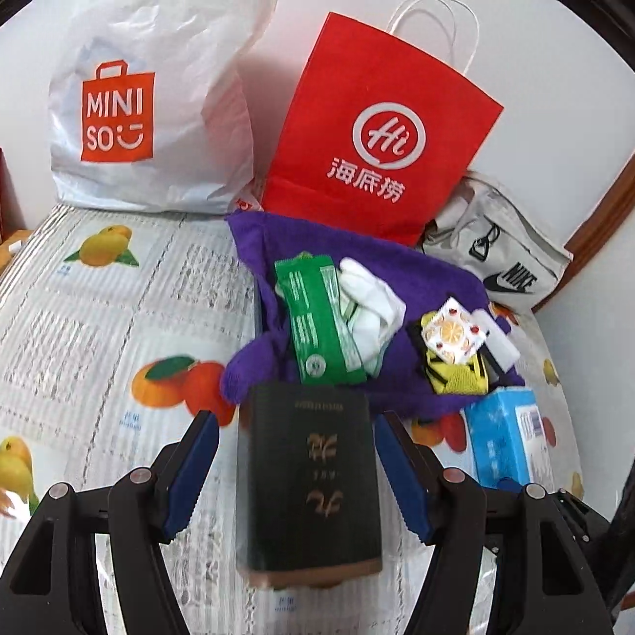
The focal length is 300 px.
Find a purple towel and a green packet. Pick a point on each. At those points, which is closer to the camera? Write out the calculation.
Purple towel: at (405, 279), depth: about 37.9 cm
Green packet: at (316, 317), depth: about 25.7 cm
Depths: 25.7 < 37.9
Answer: green packet
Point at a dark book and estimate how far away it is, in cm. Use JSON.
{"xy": [308, 488], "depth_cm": 14.6}
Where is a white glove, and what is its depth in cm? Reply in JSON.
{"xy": [372, 303], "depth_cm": 25.3}
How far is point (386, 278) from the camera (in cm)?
36.5
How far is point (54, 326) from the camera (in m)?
0.195
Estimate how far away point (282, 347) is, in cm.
24.5
